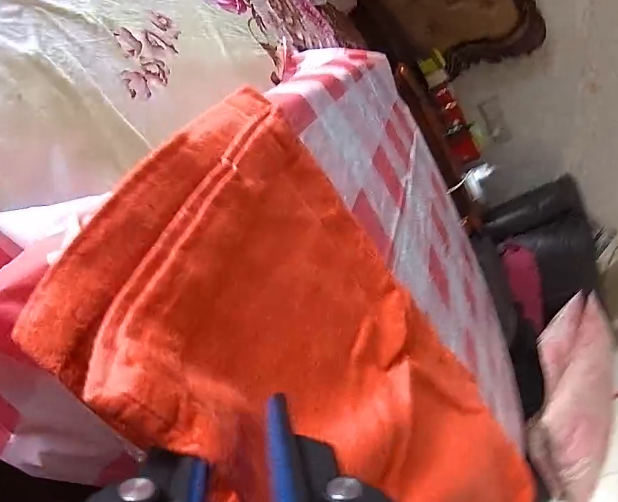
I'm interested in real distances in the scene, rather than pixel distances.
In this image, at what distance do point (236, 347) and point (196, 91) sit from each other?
13.69 inches

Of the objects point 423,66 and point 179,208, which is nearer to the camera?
point 179,208

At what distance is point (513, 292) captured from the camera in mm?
1230

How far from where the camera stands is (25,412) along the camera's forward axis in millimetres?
158

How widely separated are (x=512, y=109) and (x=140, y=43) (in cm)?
153.9

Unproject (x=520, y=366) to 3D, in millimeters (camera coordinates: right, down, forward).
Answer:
(594, 294, 1036)

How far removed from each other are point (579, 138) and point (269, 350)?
1789 mm

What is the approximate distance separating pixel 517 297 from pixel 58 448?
1321 millimetres

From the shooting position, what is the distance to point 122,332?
101 mm

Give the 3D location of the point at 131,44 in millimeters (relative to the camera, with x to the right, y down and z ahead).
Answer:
(-157, -202, 343)

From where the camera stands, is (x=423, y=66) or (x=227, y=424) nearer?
(x=227, y=424)

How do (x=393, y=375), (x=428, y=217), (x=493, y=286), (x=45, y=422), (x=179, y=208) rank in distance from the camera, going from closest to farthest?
(x=179, y=208)
(x=45, y=422)
(x=393, y=375)
(x=428, y=217)
(x=493, y=286)

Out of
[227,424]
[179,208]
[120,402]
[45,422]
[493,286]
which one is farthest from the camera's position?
[493,286]

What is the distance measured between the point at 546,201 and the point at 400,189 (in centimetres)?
127.7

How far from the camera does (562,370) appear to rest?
1116 mm

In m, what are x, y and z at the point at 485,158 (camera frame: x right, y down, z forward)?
(0.728, -0.392, 1.610)

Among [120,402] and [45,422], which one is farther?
[45,422]

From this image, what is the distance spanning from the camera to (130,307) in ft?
0.35

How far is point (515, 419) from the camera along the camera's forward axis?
2.348 ft

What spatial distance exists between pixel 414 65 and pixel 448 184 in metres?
0.44

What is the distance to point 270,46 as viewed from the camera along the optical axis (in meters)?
0.62

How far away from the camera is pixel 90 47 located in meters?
0.30

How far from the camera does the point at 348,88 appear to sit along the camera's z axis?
1.271 ft
